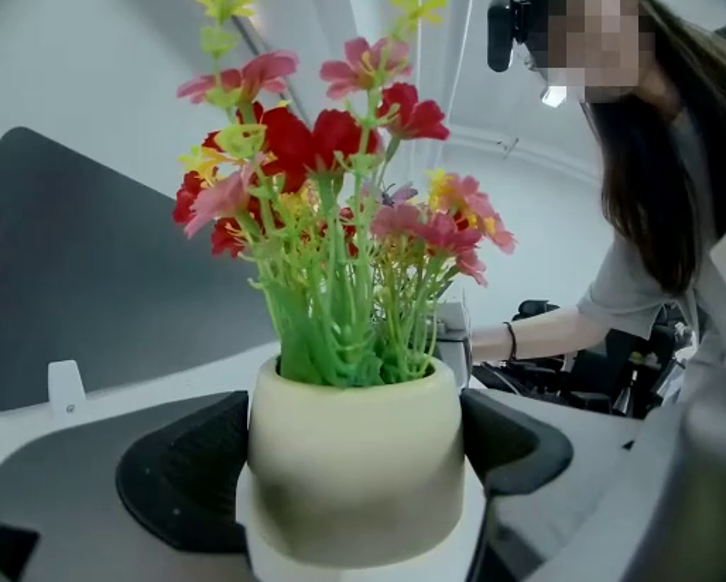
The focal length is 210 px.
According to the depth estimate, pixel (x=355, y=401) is 5.6 centimeters from the camera.
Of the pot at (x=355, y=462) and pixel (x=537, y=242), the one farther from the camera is pixel (x=537, y=242).
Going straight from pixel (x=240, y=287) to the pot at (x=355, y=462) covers 40.5 centimeters.
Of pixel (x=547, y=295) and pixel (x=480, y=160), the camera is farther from pixel (x=480, y=160).
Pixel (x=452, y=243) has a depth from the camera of 7.5 centimeters.
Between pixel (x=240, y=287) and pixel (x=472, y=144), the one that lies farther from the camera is pixel (x=472, y=144).
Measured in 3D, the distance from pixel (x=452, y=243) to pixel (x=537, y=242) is 253.0 centimeters.
